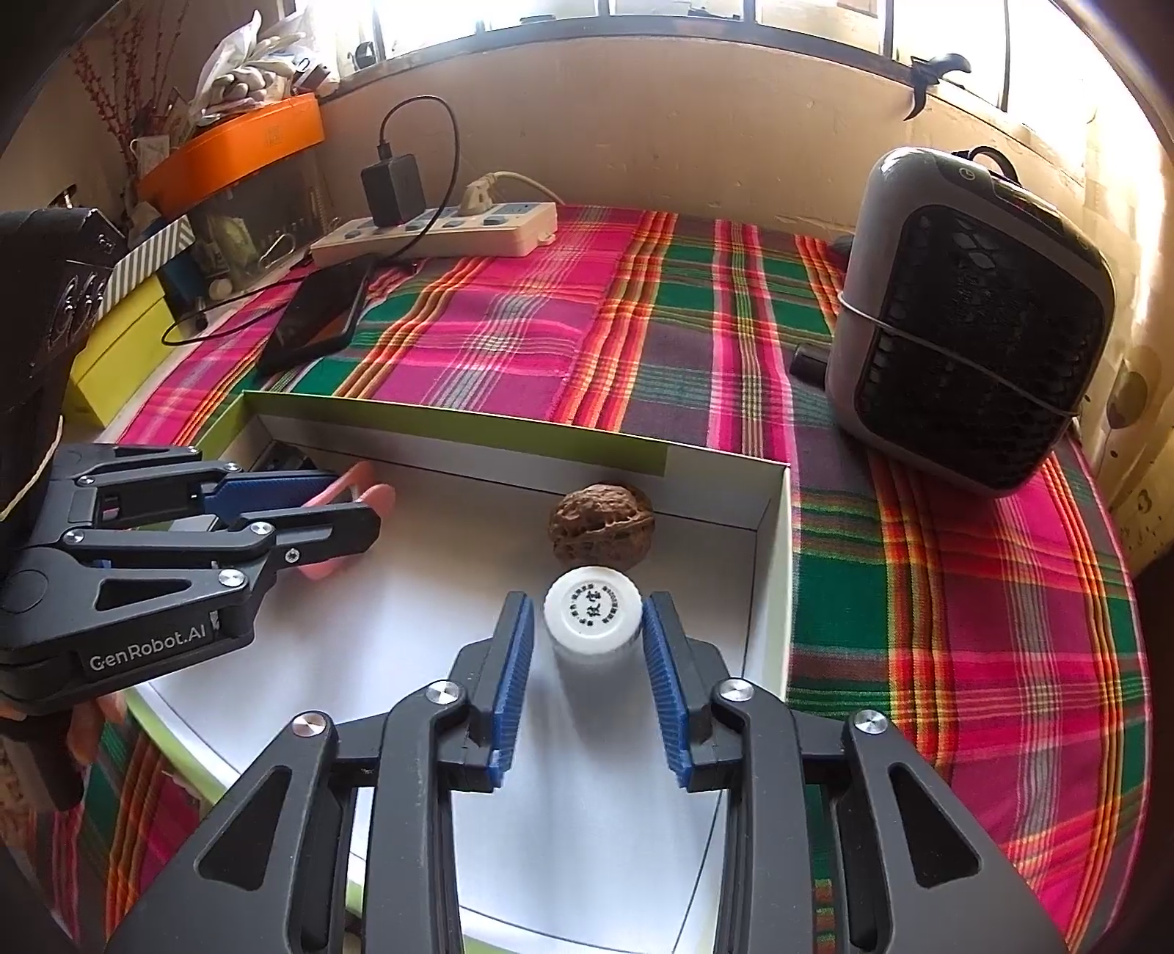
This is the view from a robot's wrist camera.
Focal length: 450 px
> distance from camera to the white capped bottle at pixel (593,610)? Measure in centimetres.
11.5 cm
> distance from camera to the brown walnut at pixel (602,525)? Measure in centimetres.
12.7 cm
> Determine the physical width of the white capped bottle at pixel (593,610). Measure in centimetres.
2.6 cm
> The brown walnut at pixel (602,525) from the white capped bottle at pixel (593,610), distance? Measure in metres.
0.024 m
